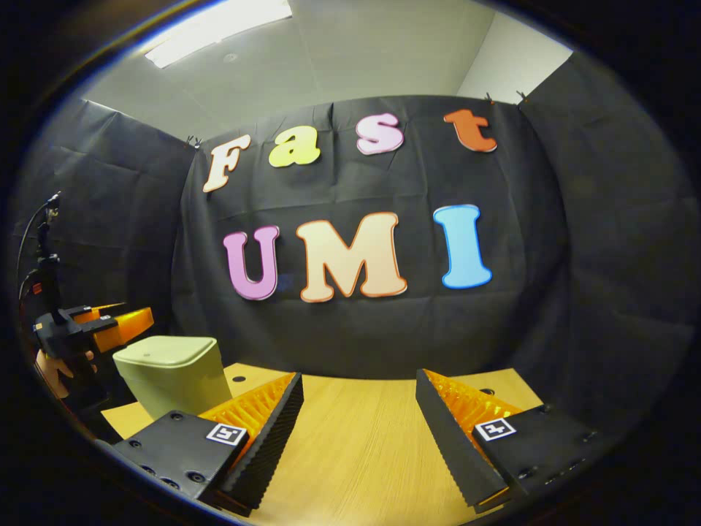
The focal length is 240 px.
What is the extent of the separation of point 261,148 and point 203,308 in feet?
2.81

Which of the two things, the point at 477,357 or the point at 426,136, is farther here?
the point at 426,136

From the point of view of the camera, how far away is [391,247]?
2.477ft

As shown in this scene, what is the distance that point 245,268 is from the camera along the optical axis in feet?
2.87

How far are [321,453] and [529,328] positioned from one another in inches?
30.37

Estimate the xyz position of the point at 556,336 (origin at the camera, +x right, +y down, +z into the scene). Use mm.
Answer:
(756, 276, 593)

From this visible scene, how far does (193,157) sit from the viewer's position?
1063mm

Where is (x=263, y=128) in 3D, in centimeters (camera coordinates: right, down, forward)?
(-42.3, -76.9, 96.2)

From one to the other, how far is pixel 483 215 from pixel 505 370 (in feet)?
2.02

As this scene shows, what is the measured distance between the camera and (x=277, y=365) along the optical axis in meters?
0.83

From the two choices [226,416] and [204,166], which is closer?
[226,416]

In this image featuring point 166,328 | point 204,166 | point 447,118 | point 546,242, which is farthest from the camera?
point 204,166

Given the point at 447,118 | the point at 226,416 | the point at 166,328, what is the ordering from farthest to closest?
the point at 166,328 > the point at 447,118 > the point at 226,416

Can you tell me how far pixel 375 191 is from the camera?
79.4cm

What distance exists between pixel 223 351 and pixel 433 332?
0.88m

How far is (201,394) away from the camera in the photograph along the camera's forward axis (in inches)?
12.11

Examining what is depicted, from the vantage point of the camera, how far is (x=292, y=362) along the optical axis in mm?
811

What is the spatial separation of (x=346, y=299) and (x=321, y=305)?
9.1 cm

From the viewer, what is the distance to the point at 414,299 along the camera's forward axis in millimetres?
719

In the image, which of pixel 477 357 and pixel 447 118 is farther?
pixel 447 118

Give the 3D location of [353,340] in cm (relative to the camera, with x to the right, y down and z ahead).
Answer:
(1.1, 28.7, 75.9)

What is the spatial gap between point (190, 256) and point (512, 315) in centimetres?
134.3

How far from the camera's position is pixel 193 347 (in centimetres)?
37.2
